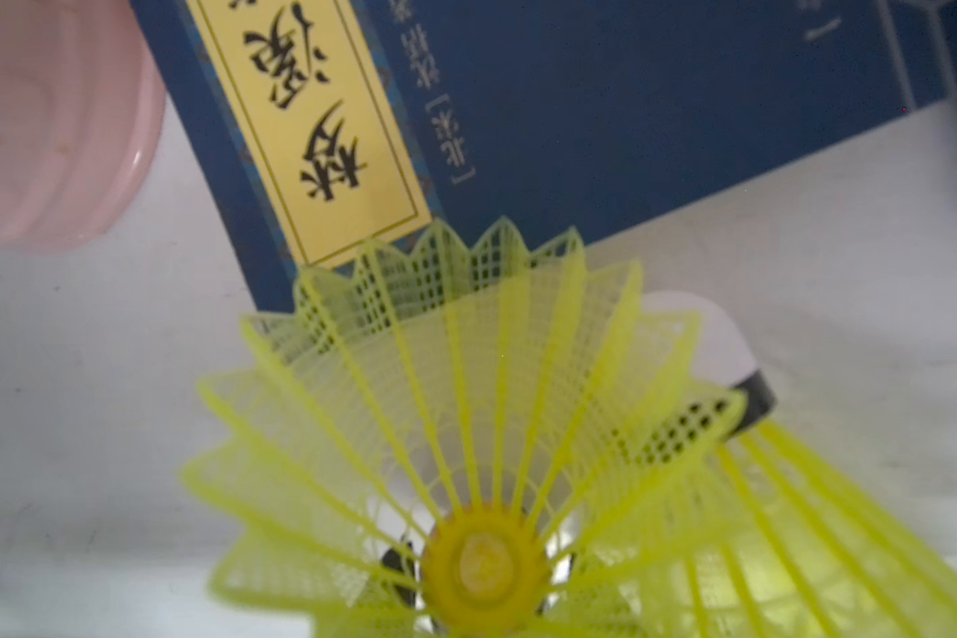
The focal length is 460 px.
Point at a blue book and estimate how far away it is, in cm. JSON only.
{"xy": [555, 70], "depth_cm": 7.9}
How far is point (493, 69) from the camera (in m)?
0.081
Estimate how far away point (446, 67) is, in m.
0.082
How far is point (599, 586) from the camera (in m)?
0.082
